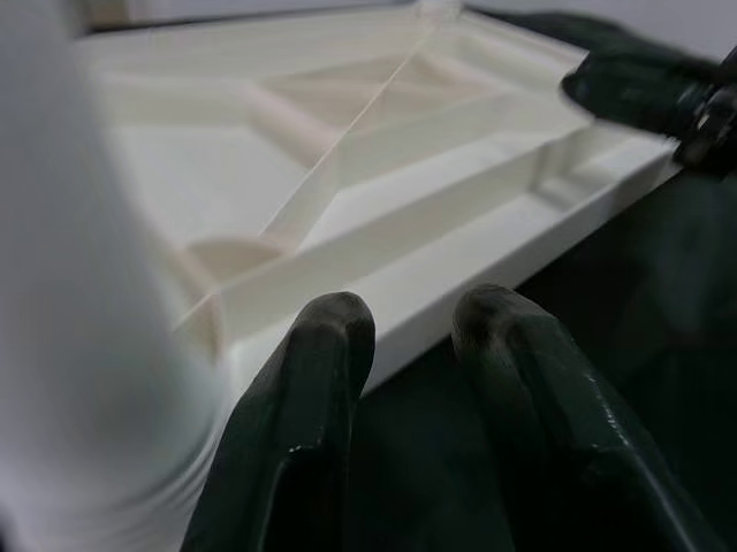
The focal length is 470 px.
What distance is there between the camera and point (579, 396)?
0.201ft

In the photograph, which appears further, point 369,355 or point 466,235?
point 466,235

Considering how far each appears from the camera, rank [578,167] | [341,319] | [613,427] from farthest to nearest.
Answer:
1. [578,167]
2. [341,319]
3. [613,427]

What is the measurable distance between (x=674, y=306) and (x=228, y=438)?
257mm

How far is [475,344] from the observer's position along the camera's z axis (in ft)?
0.274

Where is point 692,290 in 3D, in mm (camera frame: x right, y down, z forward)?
(176, 8, 257)

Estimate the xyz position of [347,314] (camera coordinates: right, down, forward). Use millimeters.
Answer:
(-5, 7, 85)

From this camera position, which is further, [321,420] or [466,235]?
[466,235]

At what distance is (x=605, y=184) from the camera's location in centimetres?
28.6

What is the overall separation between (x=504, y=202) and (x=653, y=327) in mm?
98

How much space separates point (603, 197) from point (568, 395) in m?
0.236

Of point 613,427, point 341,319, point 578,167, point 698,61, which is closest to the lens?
point 613,427

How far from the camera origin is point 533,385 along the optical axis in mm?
65

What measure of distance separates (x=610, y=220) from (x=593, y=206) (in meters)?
0.036

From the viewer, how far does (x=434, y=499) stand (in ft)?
0.495

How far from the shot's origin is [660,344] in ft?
0.749

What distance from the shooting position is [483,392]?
3.14 inches

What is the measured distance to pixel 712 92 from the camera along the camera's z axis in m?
0.208

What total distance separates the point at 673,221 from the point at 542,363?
28.8 cm

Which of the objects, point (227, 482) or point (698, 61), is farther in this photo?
point (698, 61)

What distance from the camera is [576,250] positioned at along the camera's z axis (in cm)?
26.2

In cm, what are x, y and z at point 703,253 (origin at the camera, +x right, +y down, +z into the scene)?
(19.8, -1.3, 28.0)
